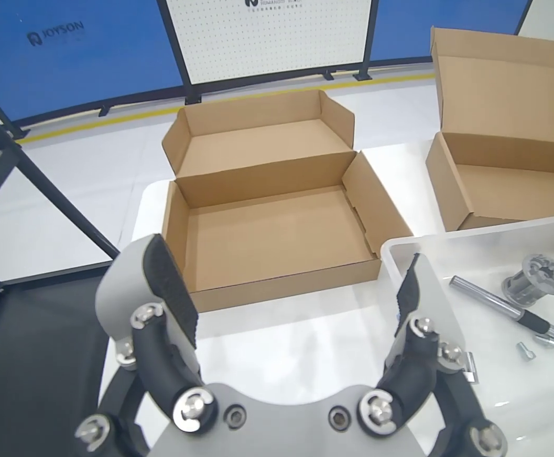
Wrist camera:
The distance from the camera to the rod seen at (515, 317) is 30 centimetres.
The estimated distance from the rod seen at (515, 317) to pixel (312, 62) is 184 centimetres.
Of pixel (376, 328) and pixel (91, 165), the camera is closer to pixel (376, 328).
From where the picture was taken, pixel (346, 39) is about 164 centimetres away.
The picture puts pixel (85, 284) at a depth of 58 centimetres.
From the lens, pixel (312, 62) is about 169 centimetres away.
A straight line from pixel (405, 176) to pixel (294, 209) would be 23 centimetres long.
